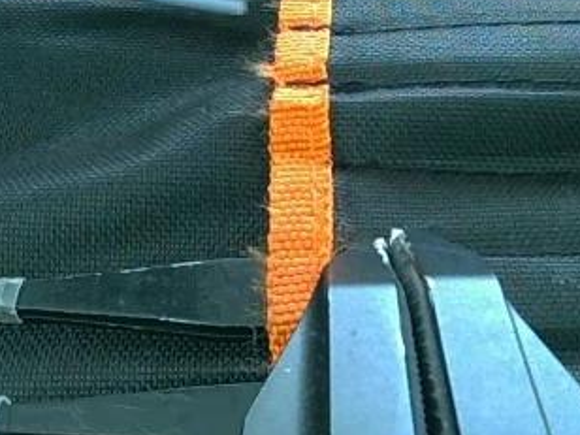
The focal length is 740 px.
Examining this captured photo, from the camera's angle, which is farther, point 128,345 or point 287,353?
point 128,345

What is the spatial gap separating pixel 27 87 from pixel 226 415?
3.12 inches

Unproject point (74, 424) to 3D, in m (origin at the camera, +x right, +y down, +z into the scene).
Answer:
(-0.029, 0.028, 0.101)

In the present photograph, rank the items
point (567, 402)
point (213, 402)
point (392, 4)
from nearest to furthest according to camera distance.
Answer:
point (567, 402)
point (213, 402)
point (392, 4)

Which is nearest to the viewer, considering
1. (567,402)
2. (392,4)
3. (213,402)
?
(567,402)

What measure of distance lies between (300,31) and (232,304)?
59 millimetres

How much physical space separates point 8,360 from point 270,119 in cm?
5.5

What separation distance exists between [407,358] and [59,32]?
0.376 ft

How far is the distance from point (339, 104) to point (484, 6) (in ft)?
0.138

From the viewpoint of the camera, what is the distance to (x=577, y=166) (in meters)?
0.125

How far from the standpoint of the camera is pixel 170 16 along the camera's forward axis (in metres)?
0.155

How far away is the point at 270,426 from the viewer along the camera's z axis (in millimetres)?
66

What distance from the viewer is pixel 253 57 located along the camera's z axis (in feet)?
0.475

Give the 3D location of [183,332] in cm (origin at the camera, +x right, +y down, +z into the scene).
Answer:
(-1.6, 1.7, 10.9)

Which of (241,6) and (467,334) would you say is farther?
(241,6)

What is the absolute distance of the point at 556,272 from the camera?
112 millimetres

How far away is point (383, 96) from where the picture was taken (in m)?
0.125

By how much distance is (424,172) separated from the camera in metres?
0.125

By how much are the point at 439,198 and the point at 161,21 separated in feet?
0.236

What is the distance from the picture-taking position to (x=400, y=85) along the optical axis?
12.9 cm

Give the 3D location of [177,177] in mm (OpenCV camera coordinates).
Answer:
(-18, -6, 120)

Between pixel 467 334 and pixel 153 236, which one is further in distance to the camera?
pixel 153 236

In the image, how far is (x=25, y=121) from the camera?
139 millimetres
